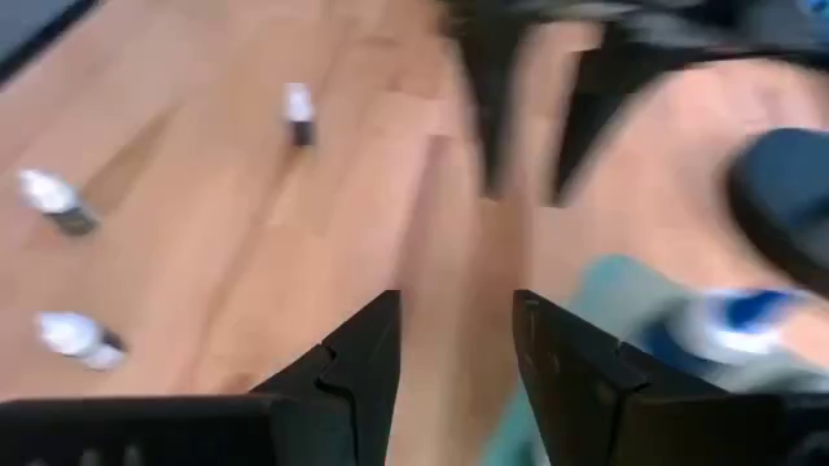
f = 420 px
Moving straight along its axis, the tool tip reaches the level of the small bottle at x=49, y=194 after 12.6 cm.
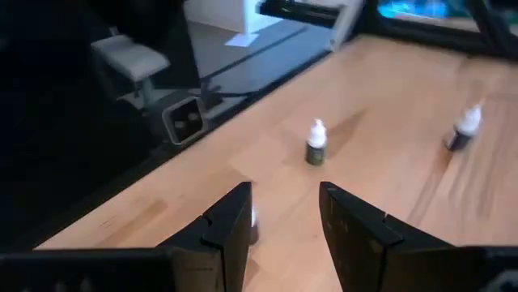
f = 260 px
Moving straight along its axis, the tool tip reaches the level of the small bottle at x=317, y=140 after 14.1 cm.
